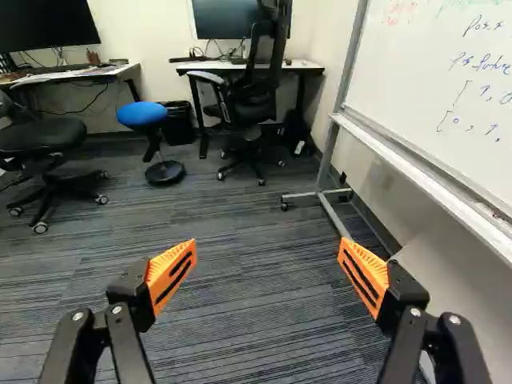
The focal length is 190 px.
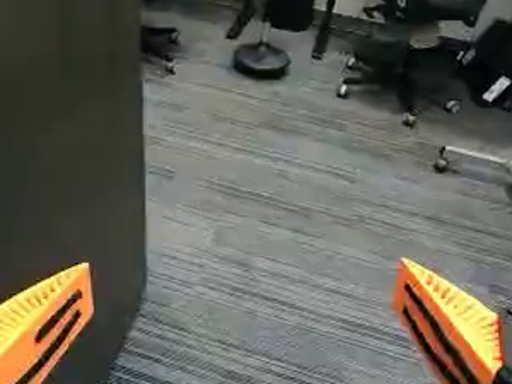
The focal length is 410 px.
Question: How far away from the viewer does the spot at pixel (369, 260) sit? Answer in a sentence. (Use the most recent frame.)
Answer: The estimated depth of the spot at pixel (369, 260) from the camera is 1.37 m.

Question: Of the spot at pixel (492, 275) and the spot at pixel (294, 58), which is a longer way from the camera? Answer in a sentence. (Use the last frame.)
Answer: From the camera's viewpoint, the farther of the spot at pixel (492, 275) and the spot at pixel (294, 58) is the spot at pixel (294, 58).

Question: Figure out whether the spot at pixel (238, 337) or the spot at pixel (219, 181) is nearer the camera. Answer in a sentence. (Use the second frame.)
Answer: Of the two, the spot at pixel (219, 181) and the spot at pixel (238, 337), the one nearest the camera is the spot at pixel (238, 337).

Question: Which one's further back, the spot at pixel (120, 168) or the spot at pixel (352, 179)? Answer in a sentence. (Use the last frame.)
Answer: Out of the spot at pixel (120, 168) and the spot at pixel (352, 179), the one further from the camera is the spot at pixel (352, 179).

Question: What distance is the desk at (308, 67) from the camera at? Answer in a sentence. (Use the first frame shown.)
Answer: The z-distance from the camera to the desk at (308, 67) is 1.64 m.

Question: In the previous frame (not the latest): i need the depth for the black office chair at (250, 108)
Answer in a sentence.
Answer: The image puts the black office chair at (250, 108) at a depth of 1.36 m.

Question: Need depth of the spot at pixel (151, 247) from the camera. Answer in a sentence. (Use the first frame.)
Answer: In camera coordinates, the spot at pixel (151, 247) has a depth of 1.16 m.

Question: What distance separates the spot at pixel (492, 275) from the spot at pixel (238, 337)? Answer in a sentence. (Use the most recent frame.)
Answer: From the spot at pixel (492, 275) to the spot at pixel (238, 337) it is 0.90 m.

